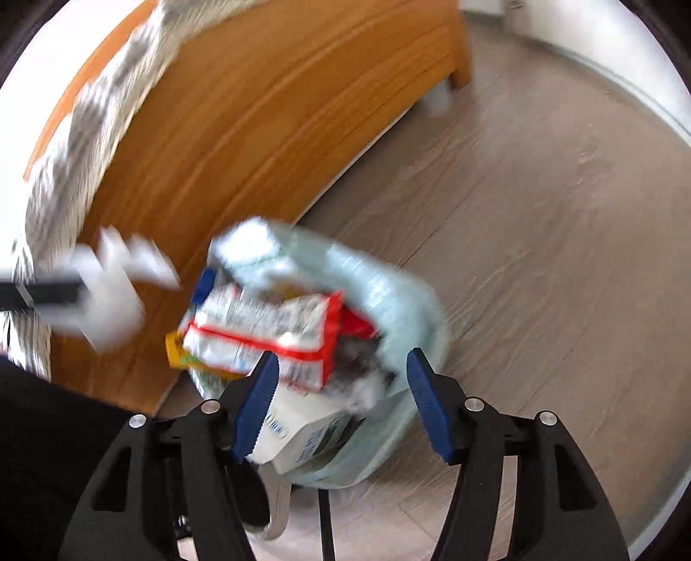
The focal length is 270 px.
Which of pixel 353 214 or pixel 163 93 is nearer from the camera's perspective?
pixel 163 93

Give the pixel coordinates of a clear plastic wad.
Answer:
[359,380]

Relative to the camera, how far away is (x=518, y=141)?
0.367 meters

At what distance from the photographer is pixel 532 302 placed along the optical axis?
308 millimetres

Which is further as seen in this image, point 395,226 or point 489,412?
point 395,226

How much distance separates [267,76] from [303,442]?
0.381m

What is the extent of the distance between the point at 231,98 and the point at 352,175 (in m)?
0.299

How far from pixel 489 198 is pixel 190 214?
44.9 cm

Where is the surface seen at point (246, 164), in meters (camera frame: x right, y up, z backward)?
(-0.129, 0.162, -0.311)

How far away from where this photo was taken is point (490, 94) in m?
0.416

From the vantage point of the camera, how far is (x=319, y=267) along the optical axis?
8.76 inches

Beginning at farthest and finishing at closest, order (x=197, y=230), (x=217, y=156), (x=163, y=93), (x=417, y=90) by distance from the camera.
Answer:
(x=417, y=90) > (x=197, y=230) > (x=217, y=156) > (x=163, y=93)

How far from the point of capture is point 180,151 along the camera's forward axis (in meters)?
0.237

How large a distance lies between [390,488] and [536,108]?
0.782m

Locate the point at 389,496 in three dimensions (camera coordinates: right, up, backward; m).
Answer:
(0.072, -0.328, -0.315)

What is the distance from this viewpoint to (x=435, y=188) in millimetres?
414

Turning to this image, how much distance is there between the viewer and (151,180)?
23.4 cm

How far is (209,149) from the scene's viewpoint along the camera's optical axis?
10.30 inches
